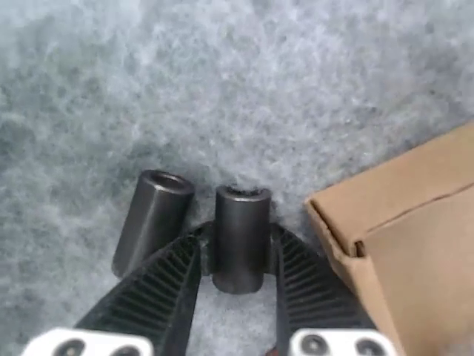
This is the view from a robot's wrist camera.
Question: What's the span of the sleeve along its longest direction? Answer in cm. Roughly is fine.
Answer: 4 centimeters

Question: How far should the jaws open to grab the sleeve? Answer in cm. Roughly is fine.
Answer: 2 centimeters

